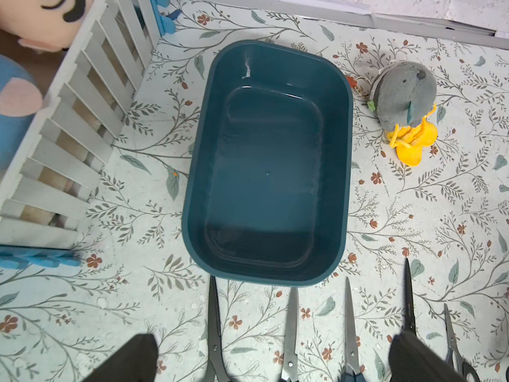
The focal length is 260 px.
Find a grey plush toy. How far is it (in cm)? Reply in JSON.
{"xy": [404, 85], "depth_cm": 30.9}
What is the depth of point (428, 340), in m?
0.324
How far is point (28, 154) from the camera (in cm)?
19.4
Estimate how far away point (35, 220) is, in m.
0.221
